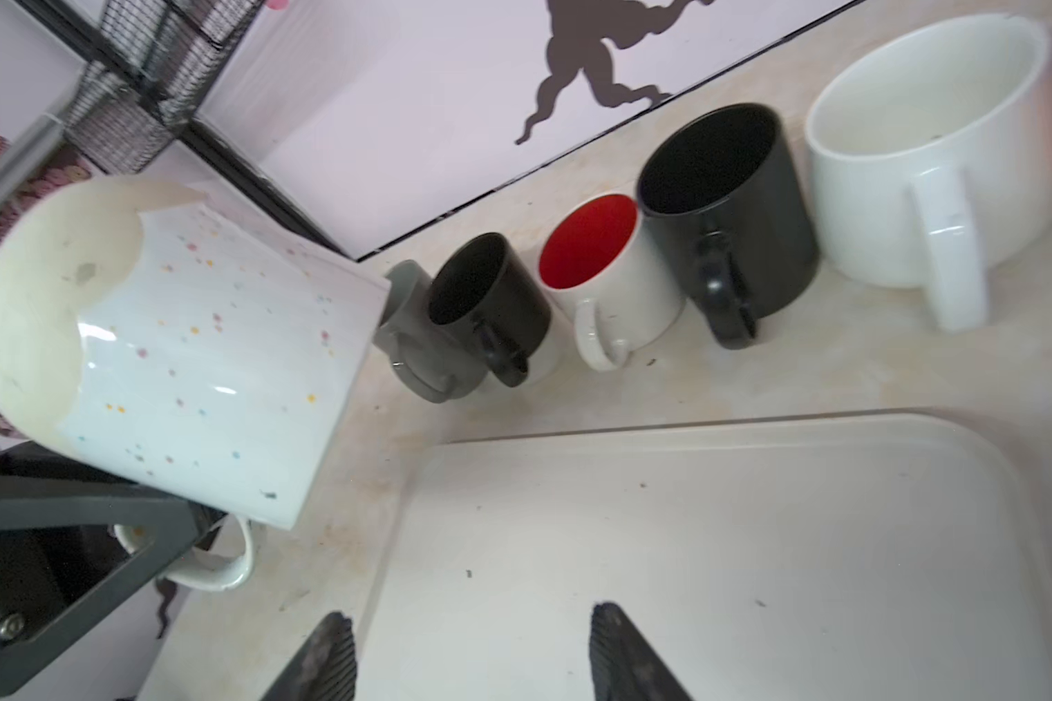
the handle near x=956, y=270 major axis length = 6.6 cm
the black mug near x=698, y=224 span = 12.1 cm
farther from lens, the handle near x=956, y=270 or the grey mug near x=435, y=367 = the grey mug
